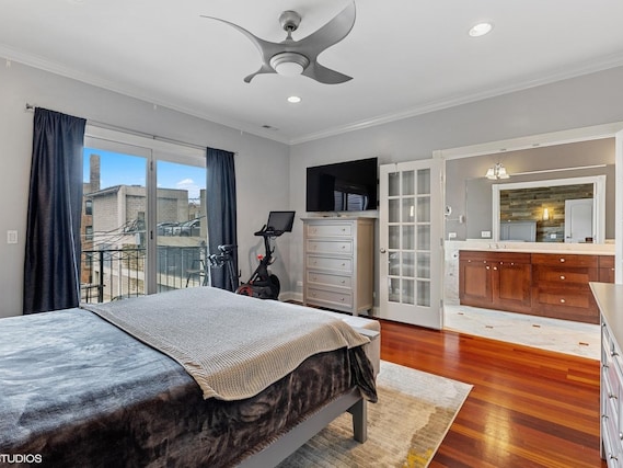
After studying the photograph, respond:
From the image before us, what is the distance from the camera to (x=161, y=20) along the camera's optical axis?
2333 mm

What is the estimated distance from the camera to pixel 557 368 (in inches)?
116

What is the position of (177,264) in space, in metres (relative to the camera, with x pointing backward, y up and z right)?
(-4.14, -0.39, -1.71)

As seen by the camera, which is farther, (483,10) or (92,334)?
(483,10)

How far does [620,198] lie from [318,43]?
2.89 m

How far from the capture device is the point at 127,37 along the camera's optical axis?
2.54m

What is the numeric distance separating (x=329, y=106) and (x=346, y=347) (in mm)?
3148

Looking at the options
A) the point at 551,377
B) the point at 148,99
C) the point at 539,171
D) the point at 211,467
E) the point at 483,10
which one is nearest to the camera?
the point at 211,467

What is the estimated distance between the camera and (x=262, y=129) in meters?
4.93

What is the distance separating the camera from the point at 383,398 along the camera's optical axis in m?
2.41

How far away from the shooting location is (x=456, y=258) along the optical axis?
17.9ft

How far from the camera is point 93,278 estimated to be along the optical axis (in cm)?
341

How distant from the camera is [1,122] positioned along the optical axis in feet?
8.83

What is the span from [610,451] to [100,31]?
4.01 m

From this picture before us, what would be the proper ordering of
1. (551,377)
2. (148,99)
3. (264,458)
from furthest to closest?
(148,99) → (551,377) → (264,458)

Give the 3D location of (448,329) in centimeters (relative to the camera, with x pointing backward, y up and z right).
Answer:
(-407, -117, 168)

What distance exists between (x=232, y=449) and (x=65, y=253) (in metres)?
2.71

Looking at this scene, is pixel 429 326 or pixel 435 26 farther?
pixel 429 326

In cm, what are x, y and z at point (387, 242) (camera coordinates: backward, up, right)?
(-442, -12, 101)

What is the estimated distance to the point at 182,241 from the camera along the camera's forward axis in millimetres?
4133

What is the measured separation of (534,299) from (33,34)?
6211 millimetres

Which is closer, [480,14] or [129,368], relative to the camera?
[129,368]

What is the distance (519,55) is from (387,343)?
9.78 ft
